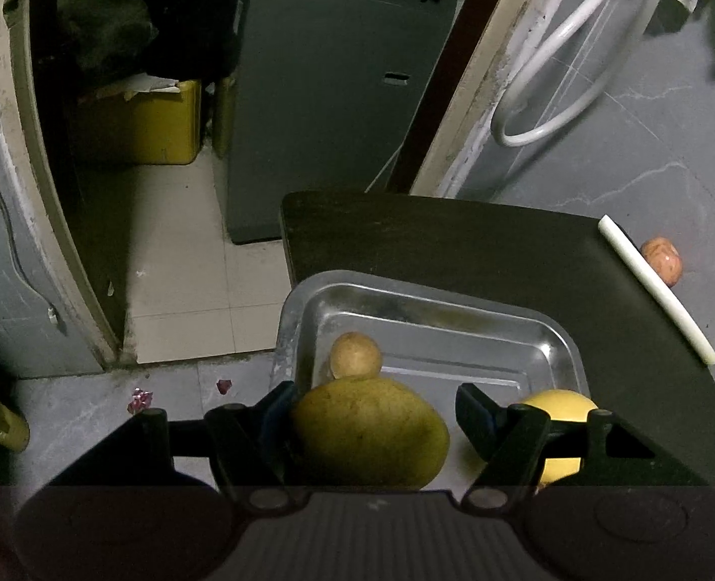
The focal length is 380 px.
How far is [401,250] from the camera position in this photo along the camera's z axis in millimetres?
268

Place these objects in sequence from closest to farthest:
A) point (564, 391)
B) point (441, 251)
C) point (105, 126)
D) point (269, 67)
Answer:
point (564, 391), point (441, 251), point (269, 67), point (105, 126)

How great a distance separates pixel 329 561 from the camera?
1.67 inches

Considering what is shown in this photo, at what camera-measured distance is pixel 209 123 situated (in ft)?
4.412

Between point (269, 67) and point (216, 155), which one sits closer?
point (269, 67)

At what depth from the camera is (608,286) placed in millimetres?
328

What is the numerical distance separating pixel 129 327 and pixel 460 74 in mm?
1006

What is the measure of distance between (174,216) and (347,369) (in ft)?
4.016

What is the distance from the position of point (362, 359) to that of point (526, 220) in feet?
0.861

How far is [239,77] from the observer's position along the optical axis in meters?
0.721

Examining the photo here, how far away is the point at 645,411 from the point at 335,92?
2.960 feet

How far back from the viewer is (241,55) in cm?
67.4

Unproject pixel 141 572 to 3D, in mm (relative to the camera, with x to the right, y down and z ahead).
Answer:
(-31, 39, 34)

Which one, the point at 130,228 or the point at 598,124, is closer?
the point at 598,124

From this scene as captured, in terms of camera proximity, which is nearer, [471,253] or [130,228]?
[471,253]

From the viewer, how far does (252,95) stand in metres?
0.771

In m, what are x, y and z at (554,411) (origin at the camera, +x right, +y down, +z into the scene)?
(0.096, 0.059, 0.158)

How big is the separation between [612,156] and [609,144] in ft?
0.068

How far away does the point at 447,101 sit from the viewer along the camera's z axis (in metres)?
0.585

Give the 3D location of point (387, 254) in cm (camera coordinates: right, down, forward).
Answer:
(2.1, -2.5, 26.2)

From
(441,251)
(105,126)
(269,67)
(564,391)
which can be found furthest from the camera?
(105,126)

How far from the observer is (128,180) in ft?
4.005

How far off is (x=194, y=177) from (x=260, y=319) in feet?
2.277
